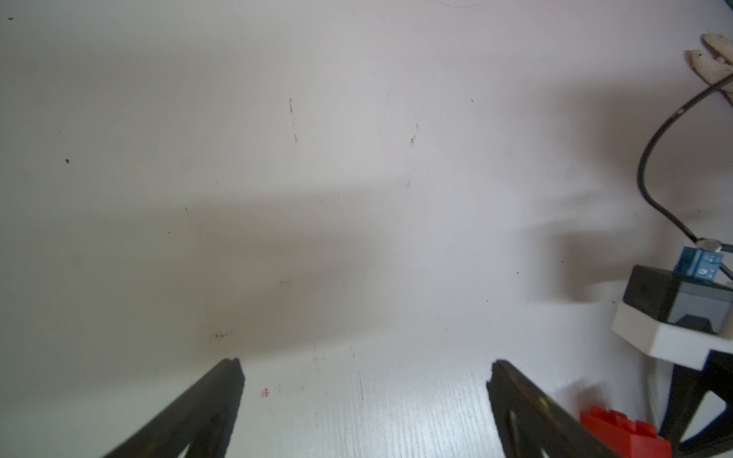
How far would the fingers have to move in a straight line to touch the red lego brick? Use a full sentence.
The separation between the fingertips and the red lego brick measures 18.9 centimeters.
